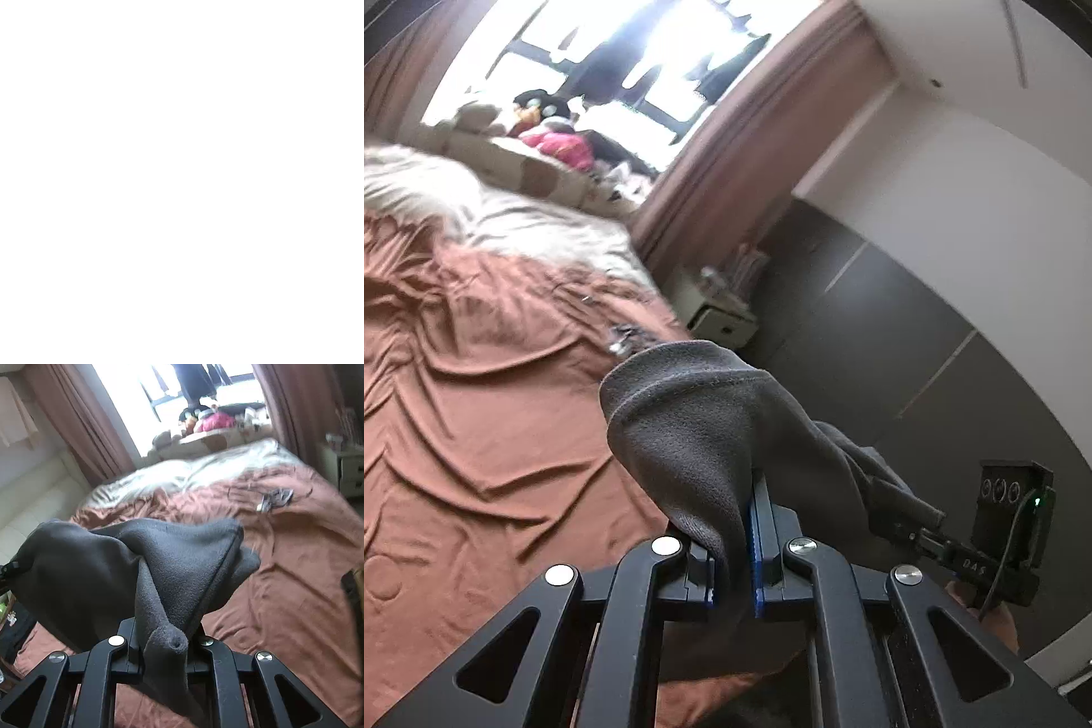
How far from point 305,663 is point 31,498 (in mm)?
1830

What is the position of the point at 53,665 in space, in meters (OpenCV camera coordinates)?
(-0.050, 0.048, 0.058)

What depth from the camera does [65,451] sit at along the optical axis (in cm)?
161.6

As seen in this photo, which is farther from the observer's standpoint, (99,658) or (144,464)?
(144,464)

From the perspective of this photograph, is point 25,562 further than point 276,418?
No

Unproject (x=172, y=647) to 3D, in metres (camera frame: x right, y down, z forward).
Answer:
(-0.003, 0.039, 0.071)

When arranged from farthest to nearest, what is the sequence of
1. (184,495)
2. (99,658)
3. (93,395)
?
(93,395) → (184,495) → (99,658)

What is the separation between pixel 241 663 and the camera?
74 mm

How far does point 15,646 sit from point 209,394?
2.432 meters

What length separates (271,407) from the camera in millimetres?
1149

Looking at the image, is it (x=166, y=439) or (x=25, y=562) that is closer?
(x=25, y=562)

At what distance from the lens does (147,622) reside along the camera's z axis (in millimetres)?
84

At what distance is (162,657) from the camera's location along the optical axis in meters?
0.071

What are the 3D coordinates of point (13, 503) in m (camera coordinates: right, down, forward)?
(-1.243, -0.343, 1.081)

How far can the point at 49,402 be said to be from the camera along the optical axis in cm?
119.3

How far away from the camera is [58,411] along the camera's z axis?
1290mm

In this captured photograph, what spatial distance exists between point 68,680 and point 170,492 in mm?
991

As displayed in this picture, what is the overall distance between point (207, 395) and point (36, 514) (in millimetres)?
1968

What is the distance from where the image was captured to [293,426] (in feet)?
3.965

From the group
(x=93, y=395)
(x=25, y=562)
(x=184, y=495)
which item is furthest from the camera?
(x=93, y=395)

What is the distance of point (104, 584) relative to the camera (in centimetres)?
13.3

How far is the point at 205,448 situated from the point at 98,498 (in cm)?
95.1
